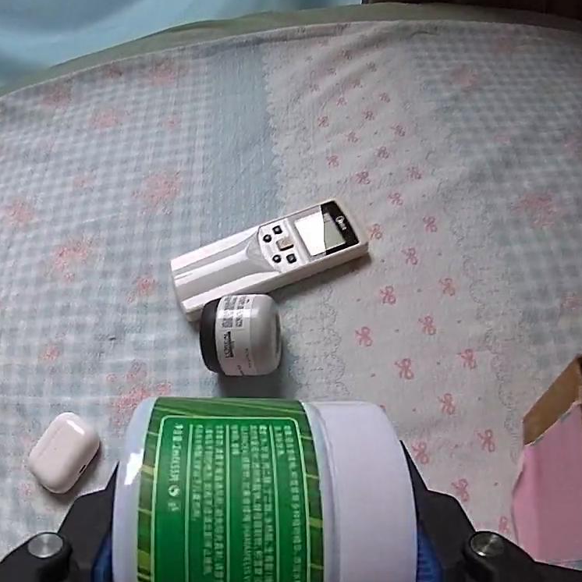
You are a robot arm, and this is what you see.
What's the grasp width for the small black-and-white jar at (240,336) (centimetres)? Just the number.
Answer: 5
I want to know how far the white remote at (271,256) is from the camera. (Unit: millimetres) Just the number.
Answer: 367
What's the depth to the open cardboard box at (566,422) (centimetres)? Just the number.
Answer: 22
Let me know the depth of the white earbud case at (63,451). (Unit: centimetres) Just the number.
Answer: 32
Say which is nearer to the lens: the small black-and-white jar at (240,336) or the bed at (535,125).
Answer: small black-and-white jar
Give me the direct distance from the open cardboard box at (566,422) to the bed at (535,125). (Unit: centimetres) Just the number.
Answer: 35
